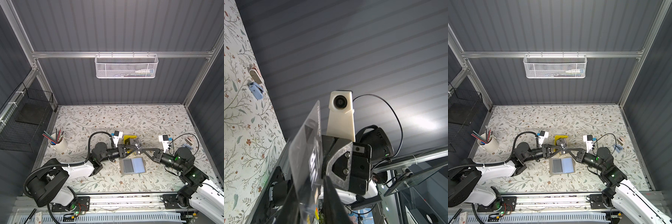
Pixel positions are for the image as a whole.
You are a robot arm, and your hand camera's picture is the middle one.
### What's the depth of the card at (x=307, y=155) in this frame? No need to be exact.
Around 8 centimetres.

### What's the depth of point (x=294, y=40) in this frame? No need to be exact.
Around 56 centimetres.

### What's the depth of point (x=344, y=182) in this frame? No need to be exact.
Around 17 centimetres.

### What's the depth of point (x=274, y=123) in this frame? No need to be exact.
Around 53 centimetres.

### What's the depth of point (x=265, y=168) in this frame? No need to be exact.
Around 37 centimetres.

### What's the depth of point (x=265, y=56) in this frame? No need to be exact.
Around 55 centimetres.

